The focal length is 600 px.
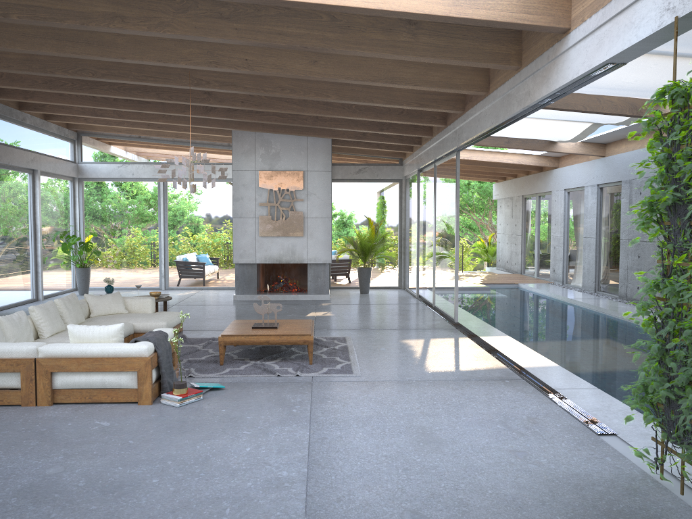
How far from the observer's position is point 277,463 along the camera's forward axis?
155 inches

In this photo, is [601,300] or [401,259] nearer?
[601,300]

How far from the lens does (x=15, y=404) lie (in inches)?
203

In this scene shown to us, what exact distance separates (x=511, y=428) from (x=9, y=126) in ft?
35.3

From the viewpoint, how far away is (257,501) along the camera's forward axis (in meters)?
3.40

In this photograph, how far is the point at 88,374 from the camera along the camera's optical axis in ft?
17.0

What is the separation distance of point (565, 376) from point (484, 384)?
38.2 inches

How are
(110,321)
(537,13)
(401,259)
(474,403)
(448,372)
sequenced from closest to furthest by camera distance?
1. (537,13)
2. (474,403)
3. (448,372)
4. (110,321)
5. (401,259)

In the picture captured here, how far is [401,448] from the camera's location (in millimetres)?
4209

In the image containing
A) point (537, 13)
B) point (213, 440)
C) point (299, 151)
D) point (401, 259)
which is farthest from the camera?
point (401, 259)

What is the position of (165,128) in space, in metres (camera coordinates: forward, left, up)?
(12.65, 3.80, 2.78)

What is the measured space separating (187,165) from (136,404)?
2833mm

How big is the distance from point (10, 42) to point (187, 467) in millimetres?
5617

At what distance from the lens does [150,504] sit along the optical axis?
3.36 metres

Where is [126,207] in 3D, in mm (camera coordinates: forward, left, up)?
(14361, 5255, 1255)

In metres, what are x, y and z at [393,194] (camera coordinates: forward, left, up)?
(14.62, -1.16, 1.59)

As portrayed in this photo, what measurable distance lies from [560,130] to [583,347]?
5303 millimetres

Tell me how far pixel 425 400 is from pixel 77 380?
120 inches

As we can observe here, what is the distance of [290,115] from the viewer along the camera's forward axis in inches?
414

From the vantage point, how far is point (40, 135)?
12.5 meters

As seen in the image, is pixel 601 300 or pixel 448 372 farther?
pixel 601 300

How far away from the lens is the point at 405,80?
7089 millimetres

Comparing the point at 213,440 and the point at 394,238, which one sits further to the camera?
the point at 394,238
